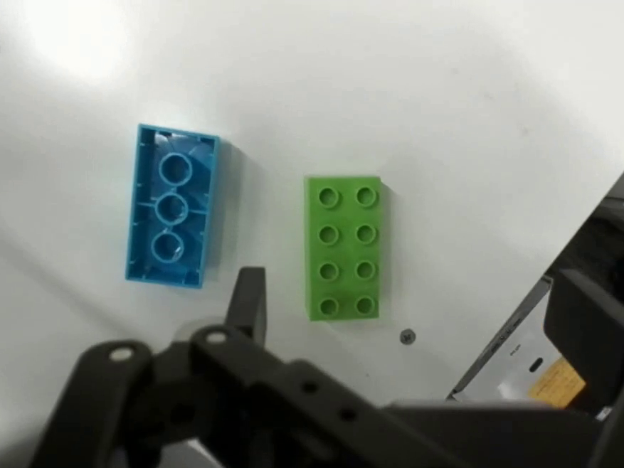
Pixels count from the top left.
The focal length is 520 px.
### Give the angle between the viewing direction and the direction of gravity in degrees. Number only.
11

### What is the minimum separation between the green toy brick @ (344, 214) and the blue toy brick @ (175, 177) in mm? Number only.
39

